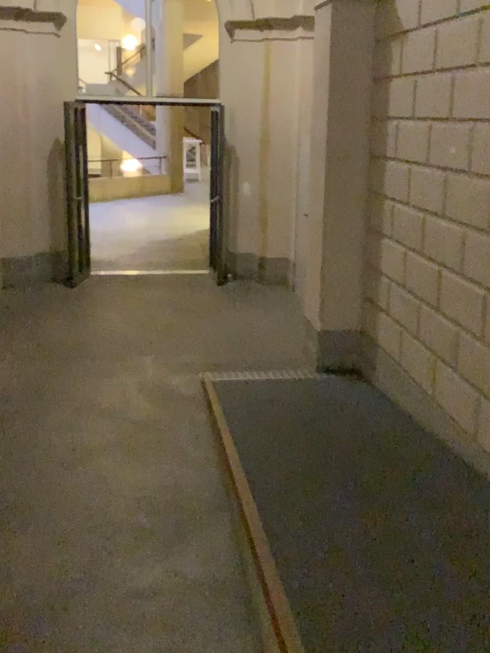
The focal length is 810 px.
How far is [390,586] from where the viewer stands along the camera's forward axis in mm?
3087

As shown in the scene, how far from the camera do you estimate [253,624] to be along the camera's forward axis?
3375mm

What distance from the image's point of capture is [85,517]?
166 inches

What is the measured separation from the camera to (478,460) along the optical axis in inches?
171

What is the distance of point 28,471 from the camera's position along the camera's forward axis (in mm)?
4686

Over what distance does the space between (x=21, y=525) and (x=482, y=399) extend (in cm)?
241

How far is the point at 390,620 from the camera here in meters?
2.85

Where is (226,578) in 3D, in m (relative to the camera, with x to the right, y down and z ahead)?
(-0.08, 1.12, 3.73)

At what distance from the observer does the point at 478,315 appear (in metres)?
4.25

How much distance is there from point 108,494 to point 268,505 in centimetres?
107

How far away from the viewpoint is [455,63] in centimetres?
443

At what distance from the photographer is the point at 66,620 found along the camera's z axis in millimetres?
3419

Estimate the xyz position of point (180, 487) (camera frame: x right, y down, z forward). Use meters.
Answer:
(-0.35, 0.88, 4.56)

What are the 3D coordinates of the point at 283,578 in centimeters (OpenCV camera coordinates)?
(15, 93, 312)
